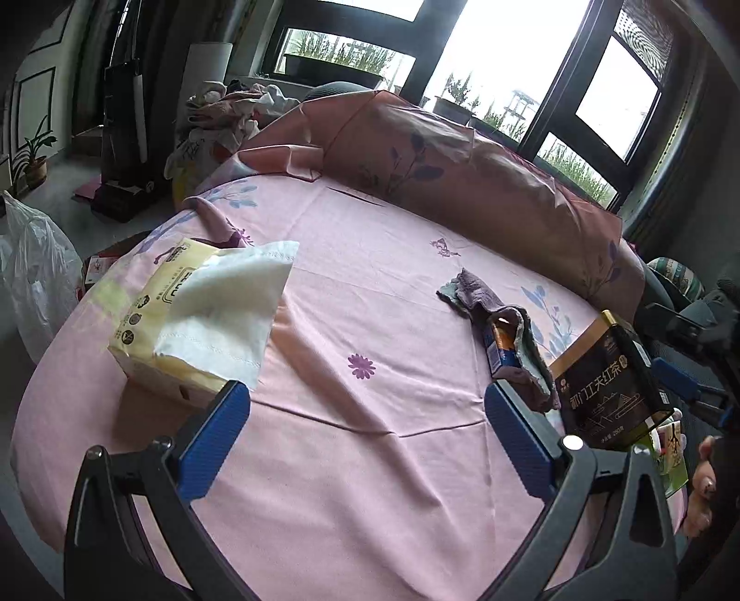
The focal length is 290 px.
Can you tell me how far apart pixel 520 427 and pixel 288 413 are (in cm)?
16.0

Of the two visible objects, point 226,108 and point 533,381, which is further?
point 226,108

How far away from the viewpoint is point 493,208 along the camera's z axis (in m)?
0.541

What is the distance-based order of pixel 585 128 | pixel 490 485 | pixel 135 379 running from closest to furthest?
pixel 135 379
pixel 490 485
pixel 585 128

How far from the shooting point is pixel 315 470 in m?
0.164

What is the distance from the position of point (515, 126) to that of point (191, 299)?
4.660 feet

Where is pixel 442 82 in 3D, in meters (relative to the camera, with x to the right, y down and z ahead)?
(0.316, -0.969, 0.944)

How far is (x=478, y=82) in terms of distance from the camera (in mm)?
910

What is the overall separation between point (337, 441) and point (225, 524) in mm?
102

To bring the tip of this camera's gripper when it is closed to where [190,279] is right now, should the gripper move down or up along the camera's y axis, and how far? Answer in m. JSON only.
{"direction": "up", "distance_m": 0.050}

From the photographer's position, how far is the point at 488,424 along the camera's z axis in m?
0.237

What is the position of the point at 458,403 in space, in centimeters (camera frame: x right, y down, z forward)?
(8.1, 9.5, 24.6)

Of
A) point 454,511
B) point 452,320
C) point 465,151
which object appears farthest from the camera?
point 465,151

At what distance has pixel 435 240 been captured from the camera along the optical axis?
18.42 inches

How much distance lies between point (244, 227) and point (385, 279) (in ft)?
0.600

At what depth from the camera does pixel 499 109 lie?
0.982m

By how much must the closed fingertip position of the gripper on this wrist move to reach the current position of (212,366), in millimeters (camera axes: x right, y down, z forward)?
(-89, 2, 9)

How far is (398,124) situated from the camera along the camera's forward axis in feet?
1.628

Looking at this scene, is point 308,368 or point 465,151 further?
point 465,151

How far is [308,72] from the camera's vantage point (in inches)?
36.40

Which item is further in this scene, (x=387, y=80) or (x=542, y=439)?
(x=387, y=80)

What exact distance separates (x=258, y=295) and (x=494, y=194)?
1.763 ft

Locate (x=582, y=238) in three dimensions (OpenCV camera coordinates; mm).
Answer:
(540, -163, 563)

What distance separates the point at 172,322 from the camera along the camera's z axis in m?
0.141

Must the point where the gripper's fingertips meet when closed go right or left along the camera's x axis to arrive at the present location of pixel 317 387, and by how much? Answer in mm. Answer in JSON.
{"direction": "left", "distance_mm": 41}

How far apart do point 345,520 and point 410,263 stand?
31.8 cm

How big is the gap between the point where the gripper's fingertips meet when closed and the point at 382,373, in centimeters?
11.7
